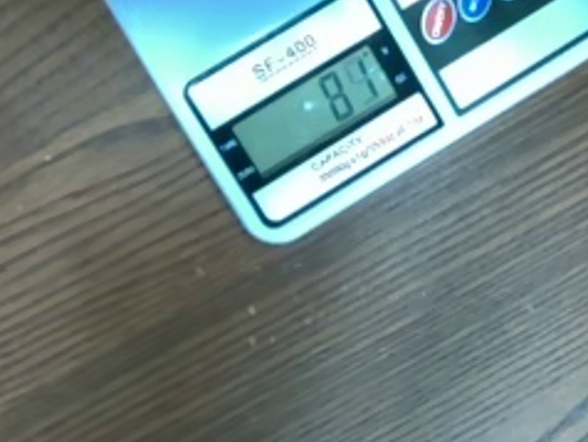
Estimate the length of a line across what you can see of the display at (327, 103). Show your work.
Real size ~ 5.2 cm
Endpoints: (249, 153), (383, 69)
Size in pixels = sqrt((383 - 249)**2 + (153 - 69)**2) = 158 px
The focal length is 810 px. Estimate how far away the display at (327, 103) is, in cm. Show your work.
Distance = focal length * real size / size in pixels = 810 * 5.2 / 158 = 26.7 cm
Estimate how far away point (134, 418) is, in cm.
27.7
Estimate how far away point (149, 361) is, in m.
0.28
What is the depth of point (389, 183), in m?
0.28
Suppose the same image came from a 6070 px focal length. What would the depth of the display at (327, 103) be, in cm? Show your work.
Distance = focal length * real size / size in pixels = 6070 * 5.2 / 158 = 199.8 cm
